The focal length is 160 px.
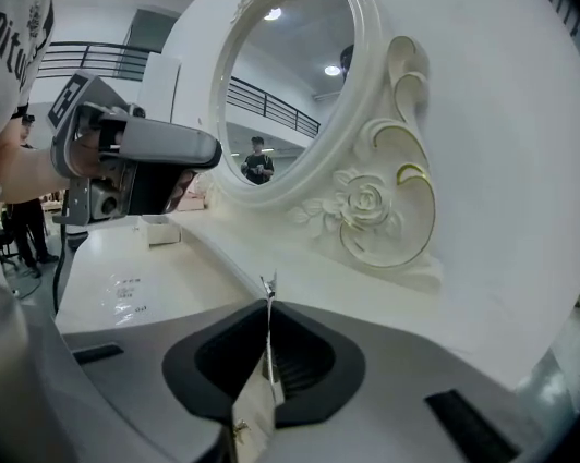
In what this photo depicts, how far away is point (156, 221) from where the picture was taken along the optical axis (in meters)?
0.367

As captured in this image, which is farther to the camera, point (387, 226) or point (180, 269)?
point (180, 269)

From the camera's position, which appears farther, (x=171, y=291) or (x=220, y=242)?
(x=220, y=242)

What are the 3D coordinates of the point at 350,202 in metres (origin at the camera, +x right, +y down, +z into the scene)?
(0.073, -0.035, 0.192)

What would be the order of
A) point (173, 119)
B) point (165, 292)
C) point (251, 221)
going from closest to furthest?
1. point (165, 292)
2. point (251, 221)
3. point (173, 119)

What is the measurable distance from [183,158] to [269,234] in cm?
23.9

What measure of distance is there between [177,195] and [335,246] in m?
0.210

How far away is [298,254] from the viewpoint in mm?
267

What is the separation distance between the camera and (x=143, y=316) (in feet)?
0.536

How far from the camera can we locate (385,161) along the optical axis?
0.173m

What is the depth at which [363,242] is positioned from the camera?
0.205 metres

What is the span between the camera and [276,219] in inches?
12.04

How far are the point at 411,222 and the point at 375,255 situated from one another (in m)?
0.060

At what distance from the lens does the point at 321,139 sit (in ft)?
0.683

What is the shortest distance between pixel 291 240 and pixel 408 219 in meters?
0.183

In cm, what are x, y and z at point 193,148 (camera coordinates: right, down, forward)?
(-6.8, -5.8, 9.6)

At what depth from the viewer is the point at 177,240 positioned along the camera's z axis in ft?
1.330

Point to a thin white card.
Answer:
[251,418]
